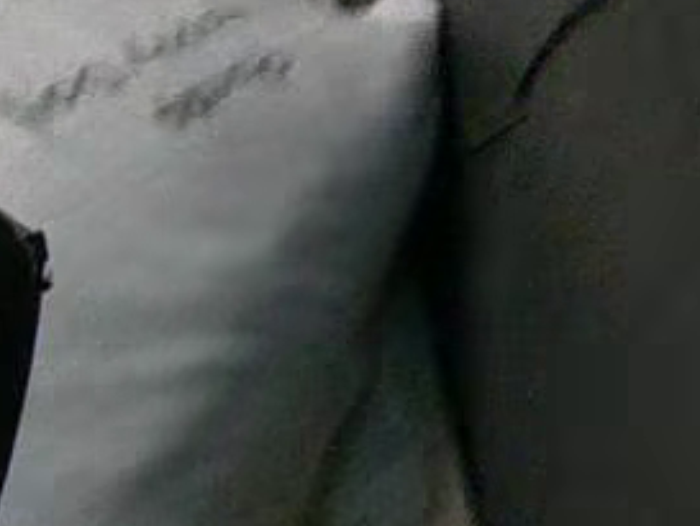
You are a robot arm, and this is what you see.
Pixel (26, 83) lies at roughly 16.8 inches from the camera.
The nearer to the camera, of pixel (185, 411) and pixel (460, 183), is pixel (185, 411).
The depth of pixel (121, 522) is 12.0 inches.
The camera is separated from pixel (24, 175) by 14.9 inches.
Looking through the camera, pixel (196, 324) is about 14.1 inches away.
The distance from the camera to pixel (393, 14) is 21.7 inches.
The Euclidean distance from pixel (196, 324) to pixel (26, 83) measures 5.7 inches.
